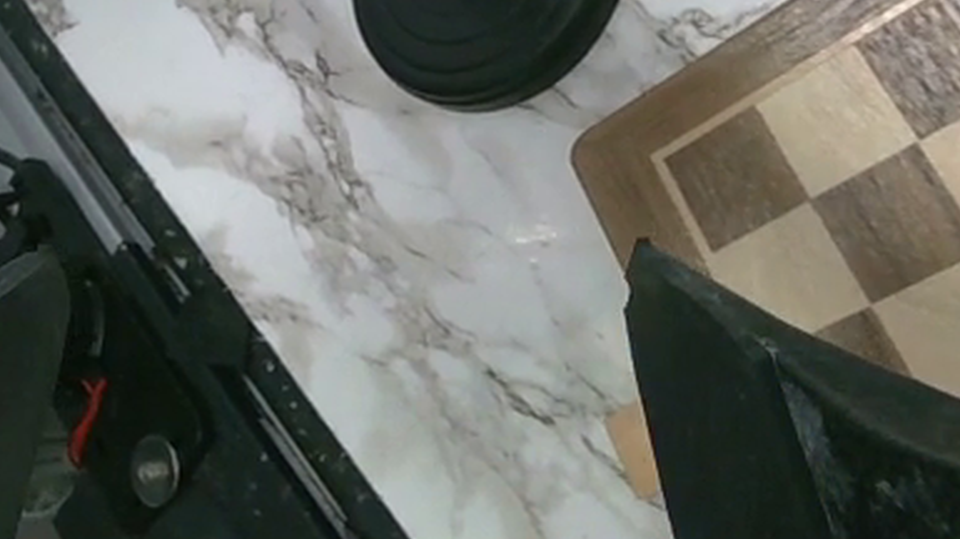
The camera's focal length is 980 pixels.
the chessboard located at (921,165) left or right of hand: right
axial distance tip to the chessboard located at (921,165): 7 cm
